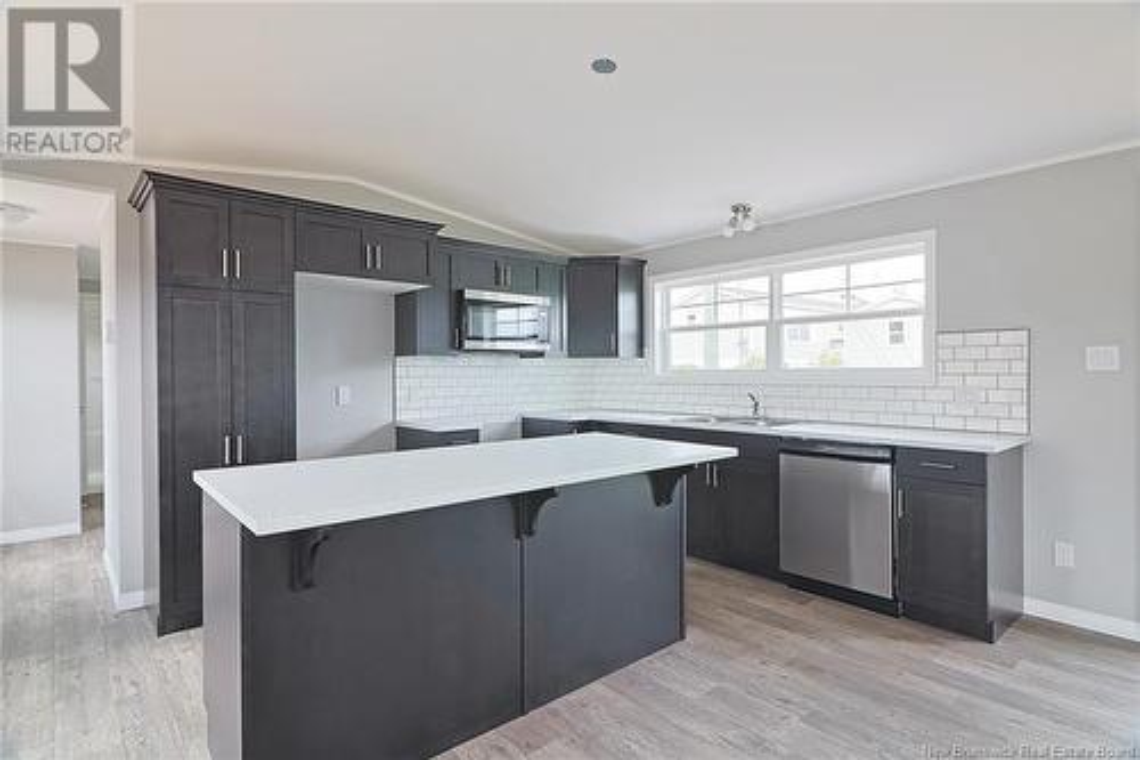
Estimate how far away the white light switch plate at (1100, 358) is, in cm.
310.0
